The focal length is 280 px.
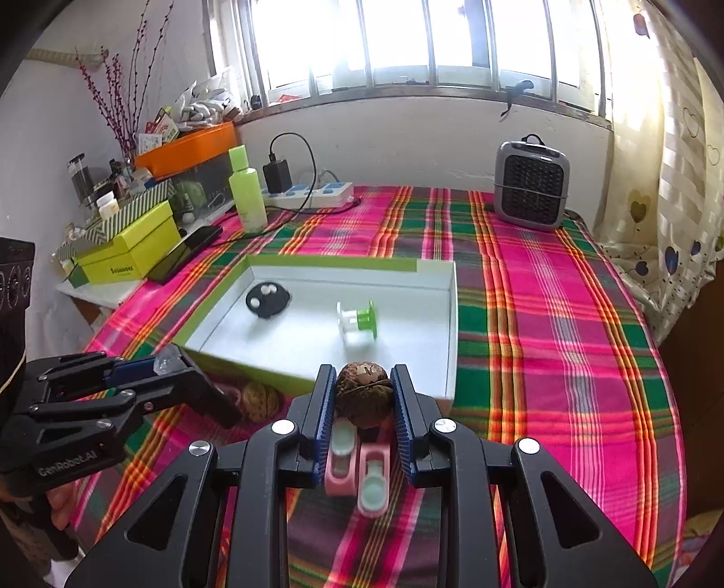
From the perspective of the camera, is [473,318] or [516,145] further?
[516,145]

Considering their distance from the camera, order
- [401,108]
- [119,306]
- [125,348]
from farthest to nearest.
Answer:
[401,108] > [119,306] > [125,348]

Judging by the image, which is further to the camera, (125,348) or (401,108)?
(401,108)

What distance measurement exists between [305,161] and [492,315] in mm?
589

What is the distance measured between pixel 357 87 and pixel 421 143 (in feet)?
0.67

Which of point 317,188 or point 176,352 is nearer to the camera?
point 176,352

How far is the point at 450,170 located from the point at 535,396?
533 millimetres

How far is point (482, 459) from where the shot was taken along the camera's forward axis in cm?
6.2

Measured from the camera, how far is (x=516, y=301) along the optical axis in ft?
0.83

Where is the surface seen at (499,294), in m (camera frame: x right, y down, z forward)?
(0.144, -0.010, 0.262)

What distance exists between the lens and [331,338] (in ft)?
0.81

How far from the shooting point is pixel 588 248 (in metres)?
0.32

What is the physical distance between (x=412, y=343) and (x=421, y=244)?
0.544ft

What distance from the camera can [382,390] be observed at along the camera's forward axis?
0.347 ft

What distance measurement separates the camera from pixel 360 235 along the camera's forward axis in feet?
1.24

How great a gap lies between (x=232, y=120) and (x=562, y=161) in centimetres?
72.0

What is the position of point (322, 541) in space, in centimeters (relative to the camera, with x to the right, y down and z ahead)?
(-2.2, 14.4, 12.2)

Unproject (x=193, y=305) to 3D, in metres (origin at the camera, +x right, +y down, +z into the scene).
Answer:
(-0.214, 0.002, 0.315)

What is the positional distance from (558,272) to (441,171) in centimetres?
38.5

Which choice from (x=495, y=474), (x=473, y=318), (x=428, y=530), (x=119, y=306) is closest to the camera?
(x=495, y=474)

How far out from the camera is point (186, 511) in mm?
41

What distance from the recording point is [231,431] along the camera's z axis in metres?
0.19

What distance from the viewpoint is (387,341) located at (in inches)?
9.35
